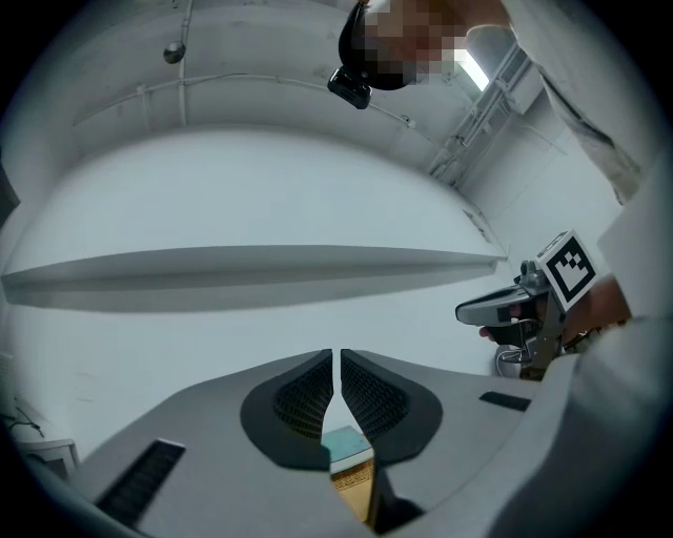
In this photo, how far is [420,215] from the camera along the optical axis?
0.865 metres

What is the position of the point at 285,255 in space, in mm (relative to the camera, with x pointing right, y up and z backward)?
(-184, 56, -554)

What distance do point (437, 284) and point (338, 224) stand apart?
74.5 centimetres

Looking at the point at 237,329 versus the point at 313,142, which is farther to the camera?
the point at 313,142

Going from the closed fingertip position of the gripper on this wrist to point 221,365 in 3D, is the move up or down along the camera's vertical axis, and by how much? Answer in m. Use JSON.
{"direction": "down", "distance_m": 0.249}

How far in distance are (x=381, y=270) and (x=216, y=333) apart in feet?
2.462

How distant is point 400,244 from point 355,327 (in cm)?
40.8

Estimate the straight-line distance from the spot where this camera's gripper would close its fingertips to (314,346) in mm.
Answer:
477

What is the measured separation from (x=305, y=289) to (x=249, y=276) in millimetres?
222

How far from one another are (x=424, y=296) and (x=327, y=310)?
559 millimetres

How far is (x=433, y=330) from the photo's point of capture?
73.3cm

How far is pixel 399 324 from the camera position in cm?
68.2

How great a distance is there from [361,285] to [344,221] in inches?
11.44

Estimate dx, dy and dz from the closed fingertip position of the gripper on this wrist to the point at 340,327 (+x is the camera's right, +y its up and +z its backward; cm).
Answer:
(0.5, -16.3, -48.2)

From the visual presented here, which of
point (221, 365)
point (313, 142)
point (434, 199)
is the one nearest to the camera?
point (221, 365)

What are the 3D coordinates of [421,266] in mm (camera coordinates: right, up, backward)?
(519, 31, -907)

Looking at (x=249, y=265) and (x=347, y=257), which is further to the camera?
(x=347, y=257)

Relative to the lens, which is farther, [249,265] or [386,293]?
[386,293]

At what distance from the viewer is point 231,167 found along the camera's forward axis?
1.881ft

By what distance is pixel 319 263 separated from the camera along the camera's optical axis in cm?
64.4

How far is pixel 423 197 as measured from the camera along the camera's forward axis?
3.383 feet

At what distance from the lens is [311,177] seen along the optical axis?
69.9 cm

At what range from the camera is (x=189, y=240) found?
382mm

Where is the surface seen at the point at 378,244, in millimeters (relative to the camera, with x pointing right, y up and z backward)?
(167, 110, -625)

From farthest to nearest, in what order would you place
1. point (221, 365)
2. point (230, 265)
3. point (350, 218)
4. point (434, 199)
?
point (434, 199) > point (350, 218) > point (230, 265) > point (221, 365)

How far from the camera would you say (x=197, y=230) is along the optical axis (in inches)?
15.82

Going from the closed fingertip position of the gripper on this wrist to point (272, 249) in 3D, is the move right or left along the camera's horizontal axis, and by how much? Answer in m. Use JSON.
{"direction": "left", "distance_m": 0.223}
